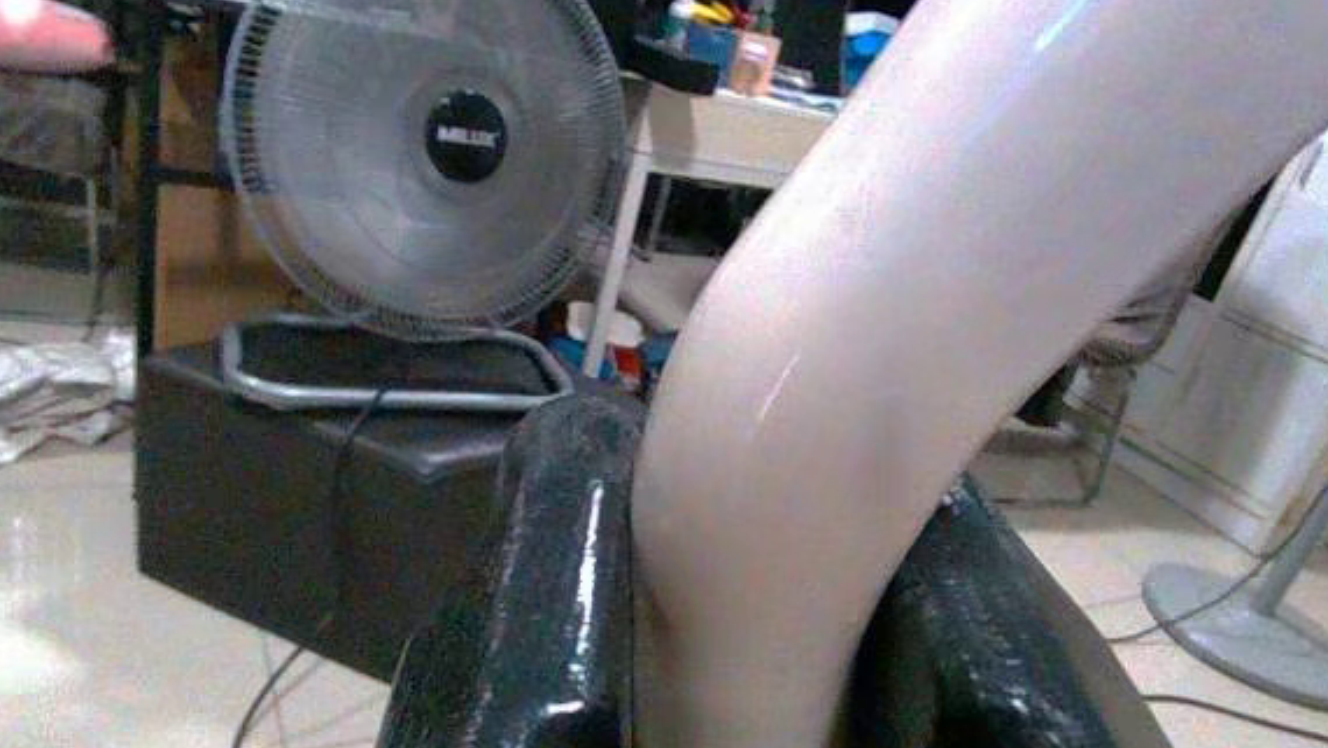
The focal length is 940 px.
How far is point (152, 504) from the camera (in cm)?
103.5
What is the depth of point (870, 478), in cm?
6.3
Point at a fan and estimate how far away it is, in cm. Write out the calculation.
Pixel: (427, 122)
Opposite edges: (226, 153), (619, 162)
Size in the image = √((619 − 226)² + (162 − 153)²) = 393 px
Physical size ≈ 40.5 cm
Distance from the camera = focal length × physical size ÷ size in the image = 940 × 40.5 ÷ 393 = 96.9 cm
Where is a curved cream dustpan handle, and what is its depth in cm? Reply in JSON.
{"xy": [821, 408], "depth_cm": 6.2}
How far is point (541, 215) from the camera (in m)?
1.013
